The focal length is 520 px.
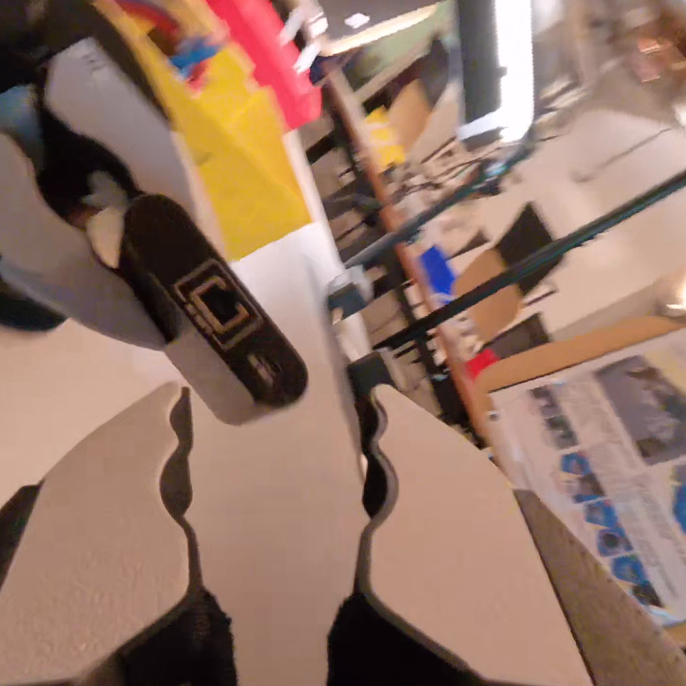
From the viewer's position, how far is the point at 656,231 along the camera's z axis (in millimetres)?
5110

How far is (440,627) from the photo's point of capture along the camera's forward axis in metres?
0.066

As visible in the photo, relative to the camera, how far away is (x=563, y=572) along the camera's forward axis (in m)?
0.077

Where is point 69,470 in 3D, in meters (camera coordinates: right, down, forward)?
(-0.050, 0.024, 0.087)

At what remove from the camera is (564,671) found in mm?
62

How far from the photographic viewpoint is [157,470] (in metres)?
0.089

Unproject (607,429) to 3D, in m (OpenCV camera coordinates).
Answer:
(0.281, 0.103, 0.600)

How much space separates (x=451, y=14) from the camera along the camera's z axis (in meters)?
0.885

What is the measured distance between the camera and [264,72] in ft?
3.099

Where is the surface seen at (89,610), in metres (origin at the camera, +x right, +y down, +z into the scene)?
(-0.034, 0.036, 0.062)

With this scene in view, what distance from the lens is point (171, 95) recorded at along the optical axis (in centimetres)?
40.1

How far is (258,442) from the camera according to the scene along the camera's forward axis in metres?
0.452
